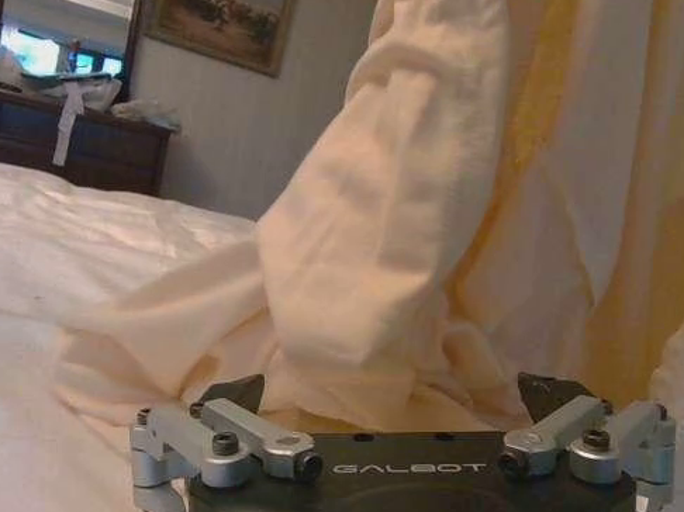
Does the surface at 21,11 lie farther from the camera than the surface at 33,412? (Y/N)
Y
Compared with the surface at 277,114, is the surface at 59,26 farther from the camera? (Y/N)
N
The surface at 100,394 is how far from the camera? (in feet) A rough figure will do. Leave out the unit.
1
